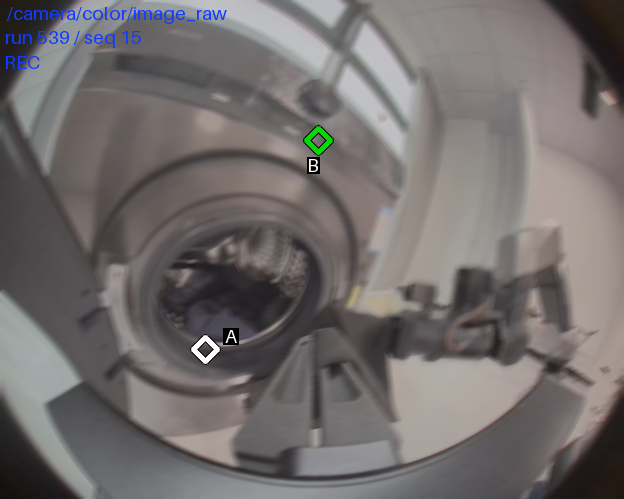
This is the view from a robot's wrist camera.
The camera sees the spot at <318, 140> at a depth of 200 mm.
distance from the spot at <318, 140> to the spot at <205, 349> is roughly 417 mm
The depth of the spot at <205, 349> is 270 mm.
